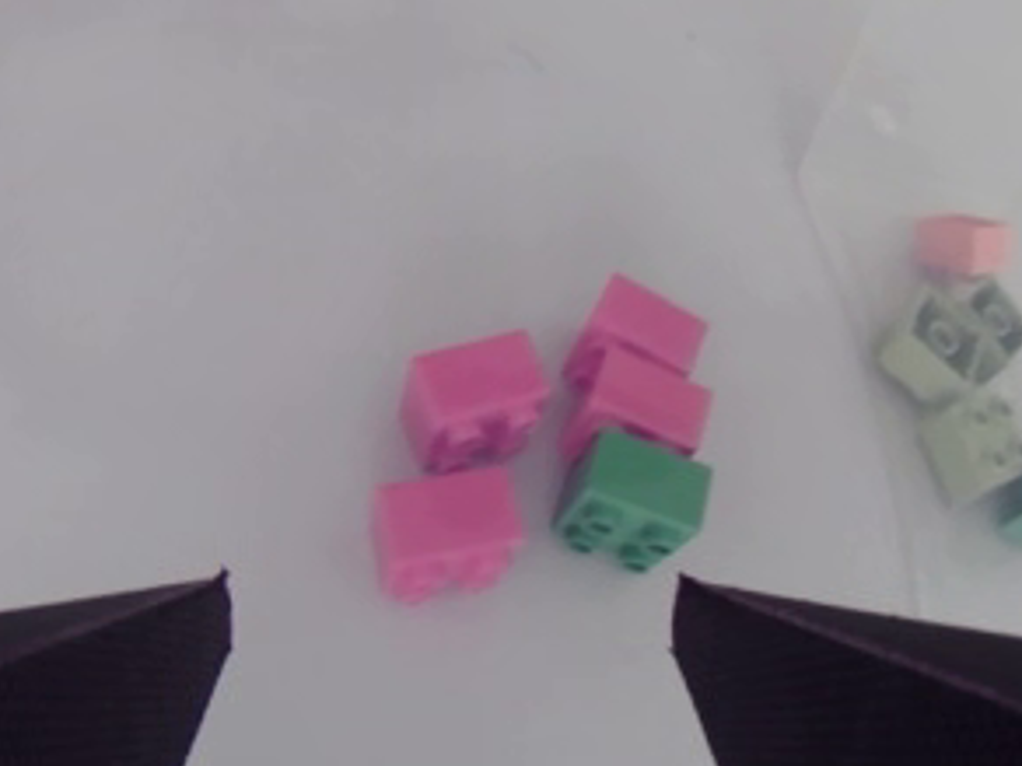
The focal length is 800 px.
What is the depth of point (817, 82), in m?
0.349
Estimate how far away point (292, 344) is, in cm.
22.9
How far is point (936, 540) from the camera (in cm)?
23.5
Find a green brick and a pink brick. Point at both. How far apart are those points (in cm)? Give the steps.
Green brick: at (638, 487), depth ≈ 19.1 cm
Pink brick: at (449, 522), depth ≈ 18.0 cm
Gap across the image ≈ 4.7 cm
Depth gap = 19.1 - 18.0 = 1.1 cm
Distance = sqrt(gap across the image^2 + depth gap^2) = sqrt(4.7^2 + 1.1^2) = 4.8 cm
